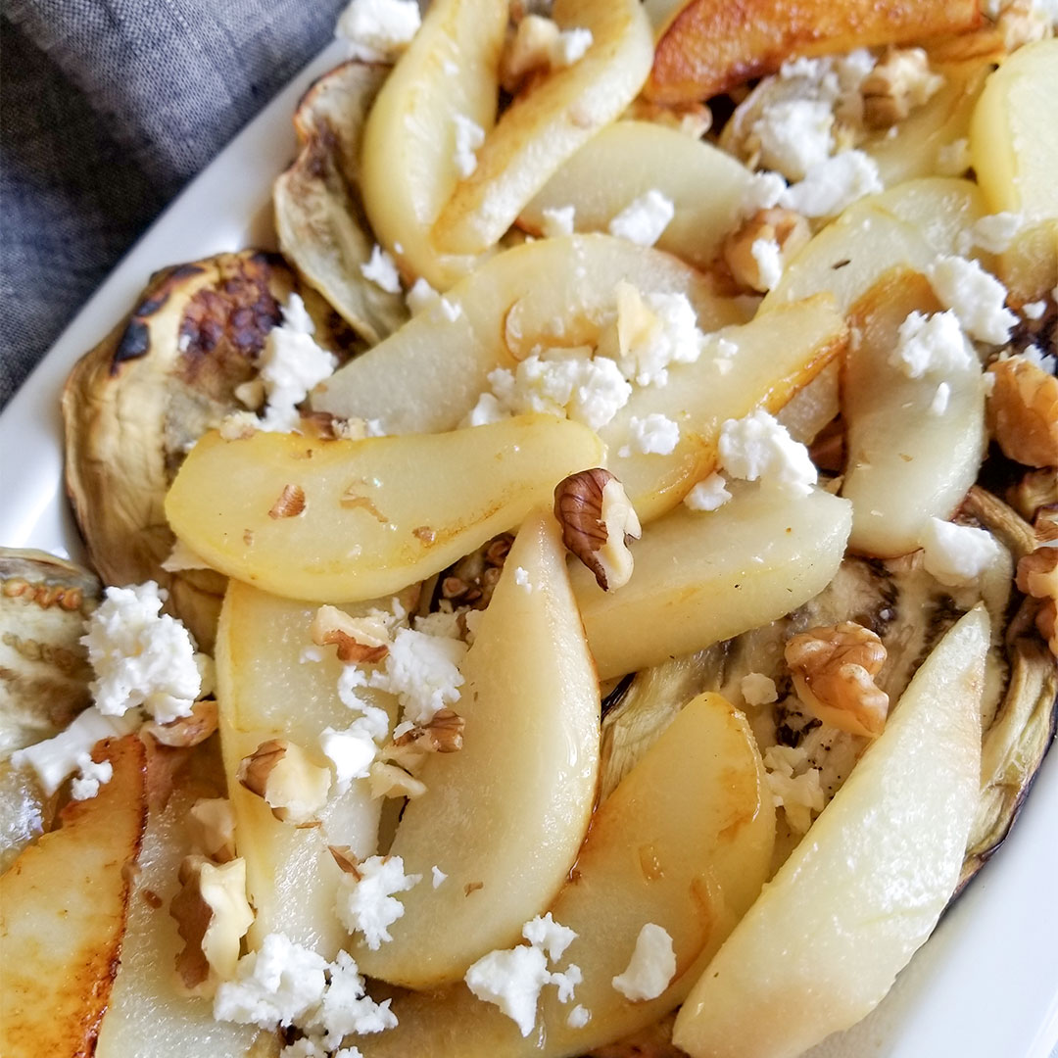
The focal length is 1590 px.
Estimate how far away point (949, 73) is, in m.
0.297
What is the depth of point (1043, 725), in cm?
23.9
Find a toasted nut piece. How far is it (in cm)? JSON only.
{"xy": [210, 921], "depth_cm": 22.6}
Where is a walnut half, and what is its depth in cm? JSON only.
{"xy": [598, 524], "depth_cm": 23.9}
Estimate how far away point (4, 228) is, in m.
0.348
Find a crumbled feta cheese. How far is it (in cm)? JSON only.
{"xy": [141, 656], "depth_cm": 24.8}
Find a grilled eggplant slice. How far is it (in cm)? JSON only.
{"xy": [170, 411], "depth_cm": 27.4}
